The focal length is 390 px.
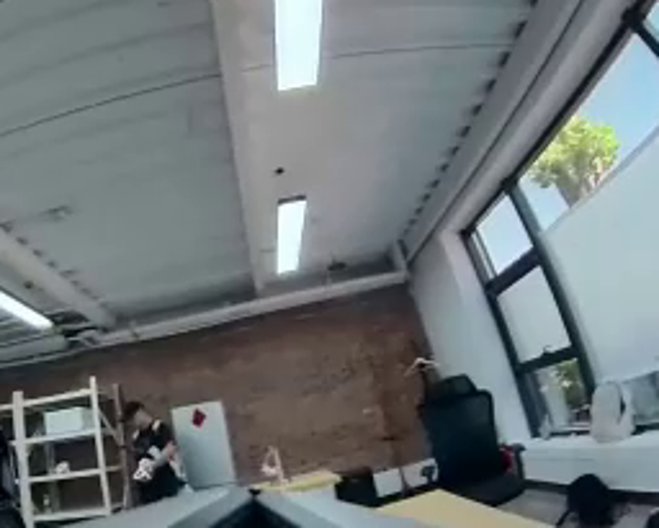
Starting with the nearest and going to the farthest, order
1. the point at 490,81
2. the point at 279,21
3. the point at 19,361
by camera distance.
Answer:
the point at 279,21, the point at 490,81, the point at 19,361

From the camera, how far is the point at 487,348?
3.67 m

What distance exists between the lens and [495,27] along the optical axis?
2173 millimetres

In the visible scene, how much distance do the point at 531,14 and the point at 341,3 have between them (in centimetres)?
122.7

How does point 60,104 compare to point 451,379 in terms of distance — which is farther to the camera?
point 451,379

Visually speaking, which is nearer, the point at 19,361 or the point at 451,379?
the point at 451,379

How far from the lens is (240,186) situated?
2591 millimetres

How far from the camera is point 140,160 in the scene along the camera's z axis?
2279 mm

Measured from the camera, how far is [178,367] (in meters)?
4.21

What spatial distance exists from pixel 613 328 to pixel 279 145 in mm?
2641

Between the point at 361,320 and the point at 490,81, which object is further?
the point at 361,320

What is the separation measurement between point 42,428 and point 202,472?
1870 millimetres

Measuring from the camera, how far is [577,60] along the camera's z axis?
2.13m

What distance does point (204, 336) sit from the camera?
4386 millimetres

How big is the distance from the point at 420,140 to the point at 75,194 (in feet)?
8.53

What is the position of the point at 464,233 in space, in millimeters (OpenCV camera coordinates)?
(1423, -331, 4094)

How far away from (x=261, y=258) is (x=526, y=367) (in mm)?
2723

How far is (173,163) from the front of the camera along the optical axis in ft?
7.93

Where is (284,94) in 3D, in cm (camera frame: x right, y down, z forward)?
(-24.4, -101.1, 221.9)

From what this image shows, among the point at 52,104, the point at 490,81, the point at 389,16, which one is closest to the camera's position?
the point at 52,104

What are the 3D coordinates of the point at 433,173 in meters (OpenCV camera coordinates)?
(0.955, -0.820, 3.547)

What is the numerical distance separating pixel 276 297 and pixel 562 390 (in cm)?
303.3

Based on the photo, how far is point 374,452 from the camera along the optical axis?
4.11 metres
